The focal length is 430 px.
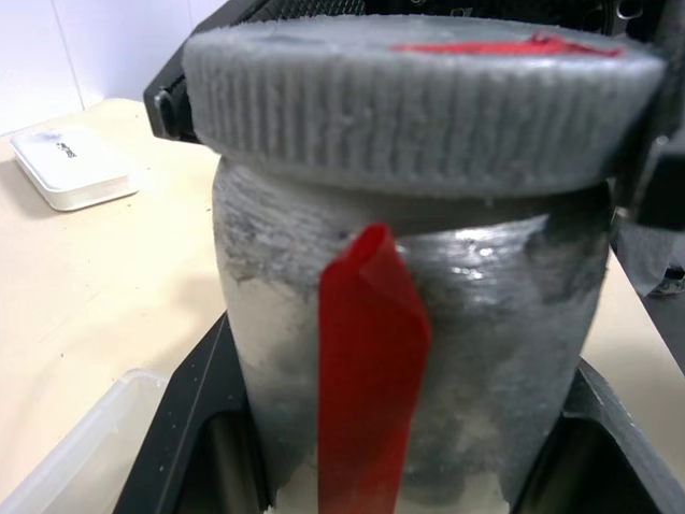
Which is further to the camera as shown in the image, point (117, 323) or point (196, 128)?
point (117, 323)

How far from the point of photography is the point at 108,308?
28.3 centimetres

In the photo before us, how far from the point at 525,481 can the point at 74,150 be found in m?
0.482

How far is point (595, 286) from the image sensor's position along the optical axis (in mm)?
58

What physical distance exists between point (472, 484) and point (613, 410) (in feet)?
0.076

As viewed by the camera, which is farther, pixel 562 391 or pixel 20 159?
pixel 20 159

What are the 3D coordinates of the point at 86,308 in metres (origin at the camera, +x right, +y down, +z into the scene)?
(-0.172, 0.034, 0.283)

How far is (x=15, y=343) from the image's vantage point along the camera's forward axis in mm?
255

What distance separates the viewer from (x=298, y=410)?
0.056 m

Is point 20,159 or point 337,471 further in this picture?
point 20,159

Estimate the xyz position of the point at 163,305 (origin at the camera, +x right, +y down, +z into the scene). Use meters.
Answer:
(-0.120, 0.033, 0.285)

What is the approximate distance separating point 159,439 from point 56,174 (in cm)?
40.1

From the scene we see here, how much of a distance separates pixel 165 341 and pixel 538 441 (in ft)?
0.797

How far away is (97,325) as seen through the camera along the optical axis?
27.0 cm

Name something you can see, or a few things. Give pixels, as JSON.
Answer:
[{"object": "jar", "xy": [412, 353]}, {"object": "box", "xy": [63, 457]}]

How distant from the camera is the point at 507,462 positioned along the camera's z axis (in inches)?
2.31

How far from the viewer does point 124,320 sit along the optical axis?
274 millimetres

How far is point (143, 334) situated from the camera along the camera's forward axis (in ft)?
0.865
